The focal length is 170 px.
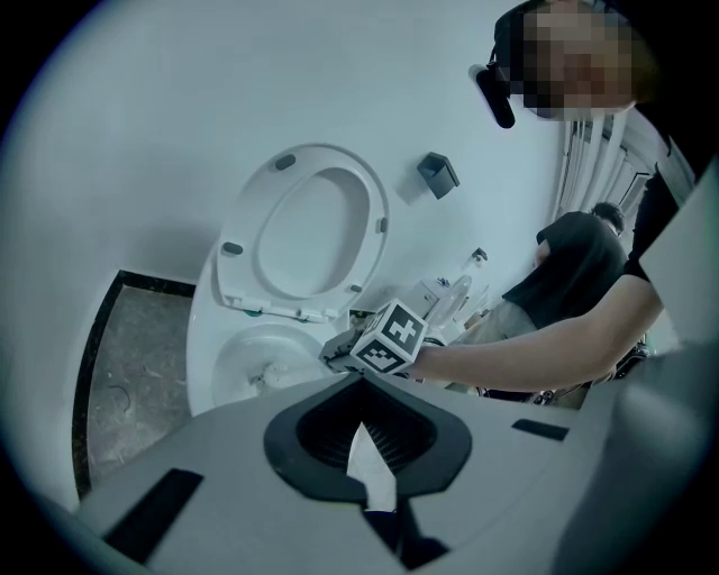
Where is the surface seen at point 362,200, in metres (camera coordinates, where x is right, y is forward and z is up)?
(0.009, 0.372, 0.202)

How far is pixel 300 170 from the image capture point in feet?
0.905

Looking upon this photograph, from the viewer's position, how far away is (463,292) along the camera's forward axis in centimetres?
102.4

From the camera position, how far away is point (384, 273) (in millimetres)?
1084

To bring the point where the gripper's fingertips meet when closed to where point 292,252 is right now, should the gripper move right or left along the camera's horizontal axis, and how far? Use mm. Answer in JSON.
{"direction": "left", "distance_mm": 162}

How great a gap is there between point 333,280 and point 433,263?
0.994m

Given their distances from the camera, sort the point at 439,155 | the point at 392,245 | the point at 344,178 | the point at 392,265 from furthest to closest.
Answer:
the point at 392,265
the point at 392,245
the point at 439,155
the point at 344,178

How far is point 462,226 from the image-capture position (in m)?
1.031

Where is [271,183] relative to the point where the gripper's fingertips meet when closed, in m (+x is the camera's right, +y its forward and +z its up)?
(-0.168, 0.154, 0.243)

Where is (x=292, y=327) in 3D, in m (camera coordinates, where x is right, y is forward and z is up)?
(-0.182, 0.444, -0.114)

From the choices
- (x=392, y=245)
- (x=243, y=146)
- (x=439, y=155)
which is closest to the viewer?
(x=243, y=146)

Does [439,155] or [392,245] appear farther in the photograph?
[392,245]

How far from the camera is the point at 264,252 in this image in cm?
32.7

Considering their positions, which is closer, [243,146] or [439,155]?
[243,146]

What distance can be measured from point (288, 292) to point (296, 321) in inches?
4.36

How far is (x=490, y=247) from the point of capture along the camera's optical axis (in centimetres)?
137.6

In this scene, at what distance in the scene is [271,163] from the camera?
0.244m

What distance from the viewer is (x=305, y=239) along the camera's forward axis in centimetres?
38.0

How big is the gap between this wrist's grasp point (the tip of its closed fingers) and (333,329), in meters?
0.428

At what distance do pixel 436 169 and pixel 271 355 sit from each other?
0.925m

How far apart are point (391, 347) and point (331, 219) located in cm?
31.9

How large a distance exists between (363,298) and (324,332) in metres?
0.713

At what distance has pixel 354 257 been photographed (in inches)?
17.02

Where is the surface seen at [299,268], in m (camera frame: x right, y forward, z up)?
(-0.148, 0.410, 0.044)

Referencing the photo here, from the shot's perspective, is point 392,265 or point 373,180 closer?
point 373,180

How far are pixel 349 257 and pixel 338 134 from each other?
45.5 cm

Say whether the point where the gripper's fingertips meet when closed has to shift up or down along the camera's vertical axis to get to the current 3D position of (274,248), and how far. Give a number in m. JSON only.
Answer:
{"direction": "up", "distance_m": 0.136}
